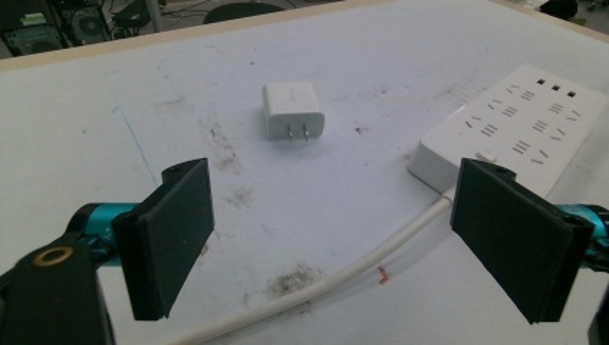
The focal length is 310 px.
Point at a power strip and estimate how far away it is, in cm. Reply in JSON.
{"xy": [520, 130], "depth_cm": 25.0}
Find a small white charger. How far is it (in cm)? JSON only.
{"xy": [295, 118], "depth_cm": 24.9}
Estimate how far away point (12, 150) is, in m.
0.234
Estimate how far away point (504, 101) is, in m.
0.278
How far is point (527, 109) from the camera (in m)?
0.271
